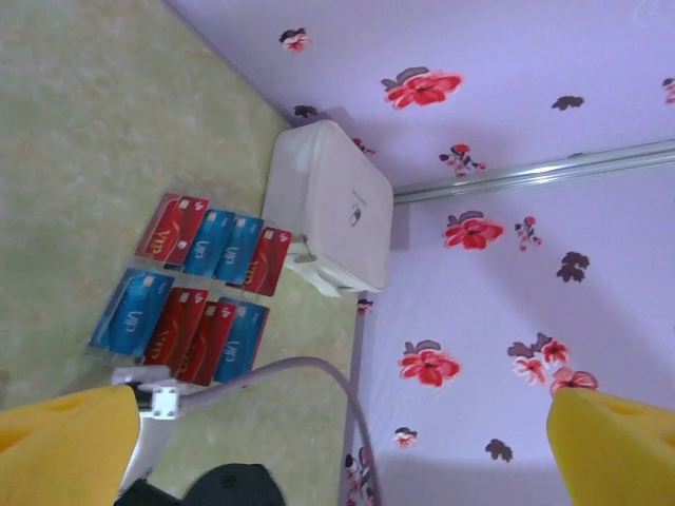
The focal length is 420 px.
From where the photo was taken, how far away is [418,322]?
83.9cm

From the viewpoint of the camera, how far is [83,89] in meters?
0.411

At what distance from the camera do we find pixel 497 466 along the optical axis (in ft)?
2.242

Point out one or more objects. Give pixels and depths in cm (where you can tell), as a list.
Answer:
- cards (268, 261): 47.5 cm
- grey cable (306, 362)

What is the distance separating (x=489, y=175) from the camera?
0.840 m

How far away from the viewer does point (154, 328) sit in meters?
0.403

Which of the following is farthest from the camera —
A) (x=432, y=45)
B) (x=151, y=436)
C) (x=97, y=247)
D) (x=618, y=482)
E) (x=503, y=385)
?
(x=503, y=385)

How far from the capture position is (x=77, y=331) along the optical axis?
38.7 cm

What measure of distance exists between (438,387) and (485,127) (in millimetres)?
478

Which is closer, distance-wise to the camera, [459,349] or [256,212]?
[256,212]

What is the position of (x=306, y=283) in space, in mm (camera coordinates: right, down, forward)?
(-53, 52, 709)

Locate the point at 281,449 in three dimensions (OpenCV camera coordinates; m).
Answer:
(-0.084, 0.294, 0.617)

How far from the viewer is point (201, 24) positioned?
21.85 inches

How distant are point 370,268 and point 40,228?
0.476 meters

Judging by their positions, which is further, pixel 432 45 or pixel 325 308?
pixel 325 308

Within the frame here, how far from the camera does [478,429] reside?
717 mm

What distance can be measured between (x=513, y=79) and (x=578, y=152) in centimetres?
24.2

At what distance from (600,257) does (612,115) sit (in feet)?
0.771
